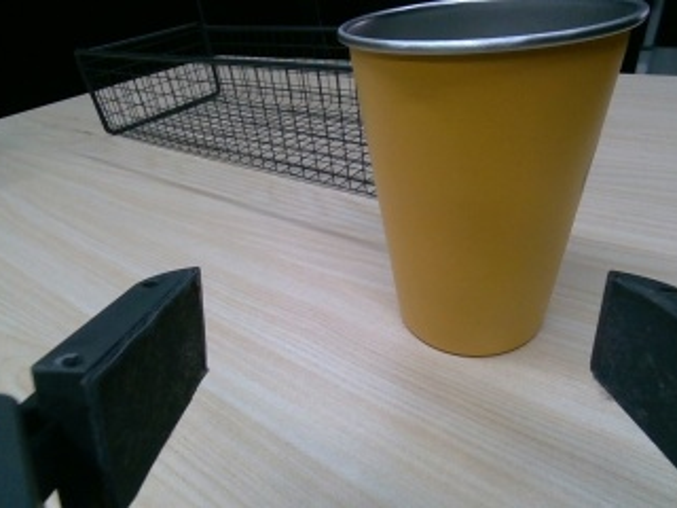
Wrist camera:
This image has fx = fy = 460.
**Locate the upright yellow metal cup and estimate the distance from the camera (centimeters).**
(485, 168), 12.1 centimetres

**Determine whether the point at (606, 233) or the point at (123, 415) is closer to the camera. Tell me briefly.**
The point at (123, 415) is in front.

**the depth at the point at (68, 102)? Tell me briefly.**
61.9 centimetres or so.

